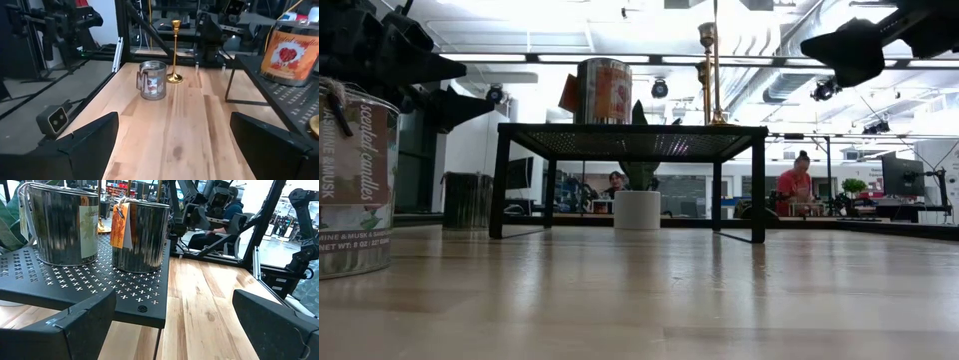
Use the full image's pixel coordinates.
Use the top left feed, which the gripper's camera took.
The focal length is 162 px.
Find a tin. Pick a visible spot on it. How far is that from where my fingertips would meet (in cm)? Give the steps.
Where the fingertips would meet: at (178, 117), depth ≈ 10.9 cm
Tin: at (153, 81), depth ≈ 42.9 cm
Forward = object depth - fingertip depth = 42.9 - 10.9 = 32.0 cm
Right of the fingertips ≈ -3.4 cm
Down from the fingertips ≈ -4.3 cm
Total distance = sqrt(forward^2 + right^2 + down^2) = sqrt(32.0^2 + (-3.4)^2 + (-4.3)^2) = 32.5 cm
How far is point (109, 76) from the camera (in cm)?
59.1
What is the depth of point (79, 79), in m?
2.164
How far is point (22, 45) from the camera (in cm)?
207.0
